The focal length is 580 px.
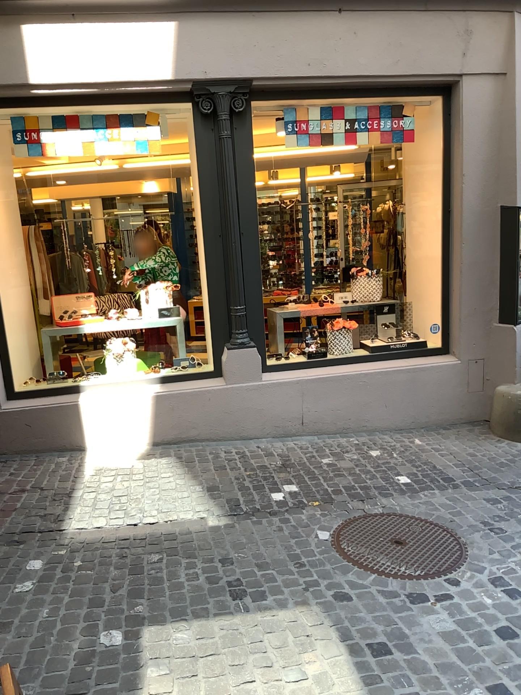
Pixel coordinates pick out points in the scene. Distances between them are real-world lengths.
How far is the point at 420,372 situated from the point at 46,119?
356 centimetres

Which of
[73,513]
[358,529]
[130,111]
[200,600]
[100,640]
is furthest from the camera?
[130,111]

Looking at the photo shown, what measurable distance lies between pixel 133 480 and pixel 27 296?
191 cm

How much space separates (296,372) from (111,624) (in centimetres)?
274

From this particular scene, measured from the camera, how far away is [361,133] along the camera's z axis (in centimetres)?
471

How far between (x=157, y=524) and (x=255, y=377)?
164 centimetres

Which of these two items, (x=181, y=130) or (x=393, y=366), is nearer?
(x=181, y=130)

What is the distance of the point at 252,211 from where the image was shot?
4.66m

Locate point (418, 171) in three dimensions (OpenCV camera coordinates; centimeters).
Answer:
(131, -147, 488)

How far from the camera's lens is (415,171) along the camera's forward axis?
4898mm

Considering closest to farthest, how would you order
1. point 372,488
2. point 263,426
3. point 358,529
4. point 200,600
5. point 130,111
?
1. point 200,600
2. point 358,529
3. point 372,488
4. point 130,111
5. point 263,426

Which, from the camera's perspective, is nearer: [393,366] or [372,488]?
[372,488]

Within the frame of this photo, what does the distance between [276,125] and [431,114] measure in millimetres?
1249

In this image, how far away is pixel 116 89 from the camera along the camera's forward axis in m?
4.09

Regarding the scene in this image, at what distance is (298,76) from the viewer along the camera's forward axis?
14.1ft

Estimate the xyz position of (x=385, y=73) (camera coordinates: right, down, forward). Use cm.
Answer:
(94, -206, 440)

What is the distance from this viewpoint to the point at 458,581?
281 centimetres

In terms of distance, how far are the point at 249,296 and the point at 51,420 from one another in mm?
1820

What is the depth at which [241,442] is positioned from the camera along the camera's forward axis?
476cm

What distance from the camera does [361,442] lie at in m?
4.73

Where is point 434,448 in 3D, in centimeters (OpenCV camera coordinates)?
(137, 81, 459)

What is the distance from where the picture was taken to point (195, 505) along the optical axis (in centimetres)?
370
